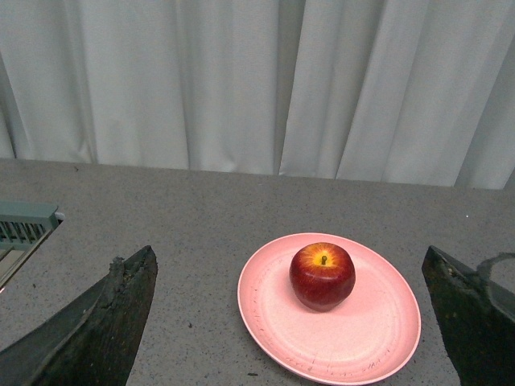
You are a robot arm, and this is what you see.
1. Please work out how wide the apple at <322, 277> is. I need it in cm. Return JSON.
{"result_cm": 7.9}
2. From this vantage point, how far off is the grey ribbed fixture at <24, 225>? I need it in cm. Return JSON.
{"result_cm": 55.6}
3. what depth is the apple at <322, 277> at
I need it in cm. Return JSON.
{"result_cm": 37.0}
